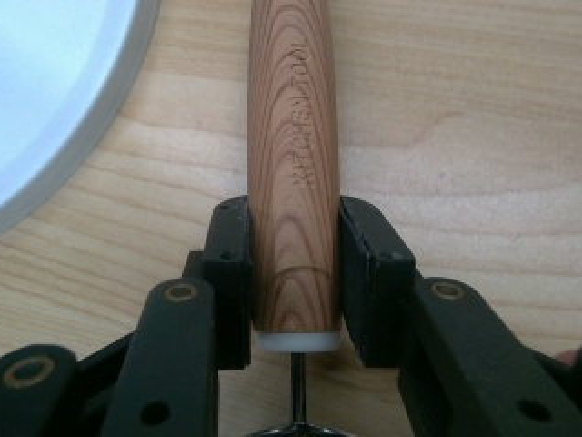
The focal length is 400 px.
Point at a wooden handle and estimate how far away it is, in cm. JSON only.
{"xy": [293, 192], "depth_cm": 8.9}
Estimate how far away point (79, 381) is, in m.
0.060
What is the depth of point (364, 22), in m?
0.128
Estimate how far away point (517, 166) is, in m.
0.112
